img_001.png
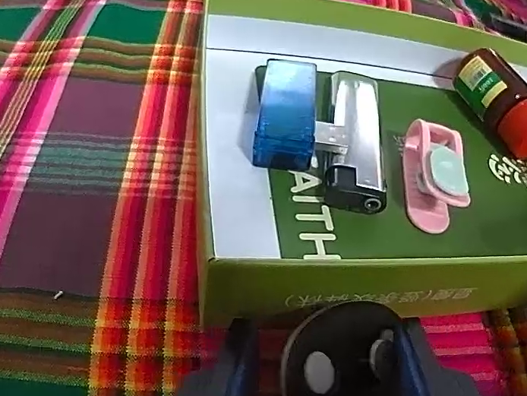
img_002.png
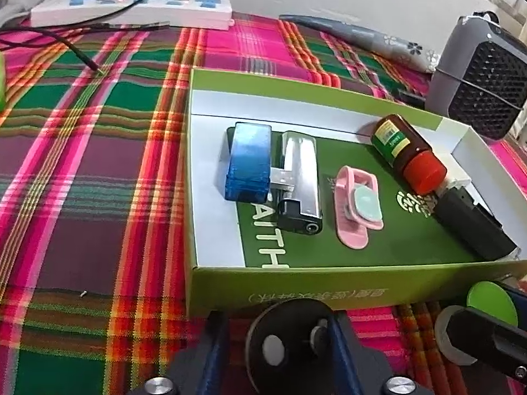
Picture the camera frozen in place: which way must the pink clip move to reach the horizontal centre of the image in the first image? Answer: left
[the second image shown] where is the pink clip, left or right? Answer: right
